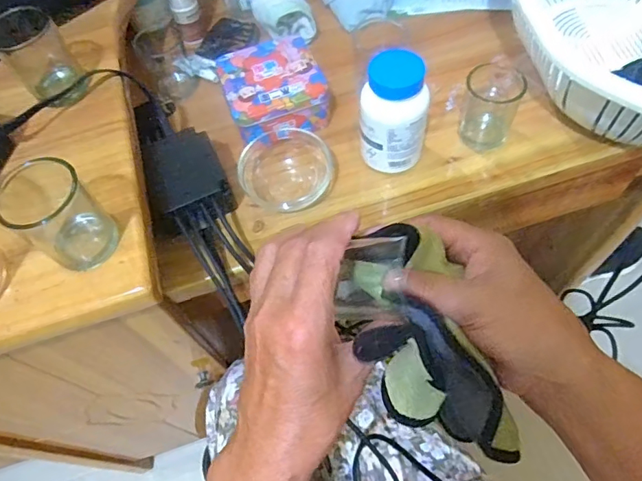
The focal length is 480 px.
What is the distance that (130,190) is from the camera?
0.373m

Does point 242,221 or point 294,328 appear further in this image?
point 242,221

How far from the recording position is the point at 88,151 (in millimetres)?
392

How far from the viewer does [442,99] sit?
1.709 feet

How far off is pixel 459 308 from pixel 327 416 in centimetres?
9.8

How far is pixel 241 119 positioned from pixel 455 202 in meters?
0.222

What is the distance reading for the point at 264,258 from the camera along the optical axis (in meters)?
0.289

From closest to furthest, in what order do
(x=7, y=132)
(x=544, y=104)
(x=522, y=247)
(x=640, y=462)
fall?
(x=640, y=462) < (x=7, y=132) < (x=544, y=104) < (x=522, y=247)

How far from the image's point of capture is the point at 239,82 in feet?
1.609

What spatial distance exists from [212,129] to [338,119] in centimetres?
14.2

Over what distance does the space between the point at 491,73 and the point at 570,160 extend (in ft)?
0.410

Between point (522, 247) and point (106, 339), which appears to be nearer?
point (106, 339)

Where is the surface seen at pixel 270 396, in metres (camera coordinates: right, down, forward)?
(-0.027, 0.083, 0.256)

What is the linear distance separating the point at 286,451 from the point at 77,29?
0.443 metres

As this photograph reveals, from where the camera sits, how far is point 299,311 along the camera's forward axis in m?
0.246

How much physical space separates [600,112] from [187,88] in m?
0.432

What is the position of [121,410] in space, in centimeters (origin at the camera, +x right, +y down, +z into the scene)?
(-27.5, 23.5, 66.0)

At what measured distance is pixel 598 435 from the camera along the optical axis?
0.279 meters

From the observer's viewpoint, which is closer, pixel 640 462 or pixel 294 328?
pixel 294 328

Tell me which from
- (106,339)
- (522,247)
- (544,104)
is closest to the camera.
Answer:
(106,339)

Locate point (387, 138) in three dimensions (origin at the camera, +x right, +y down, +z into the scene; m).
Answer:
(0.060, -0.092, 0.433)

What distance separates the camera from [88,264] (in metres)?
0.354

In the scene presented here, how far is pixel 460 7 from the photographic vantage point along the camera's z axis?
59.1 cm
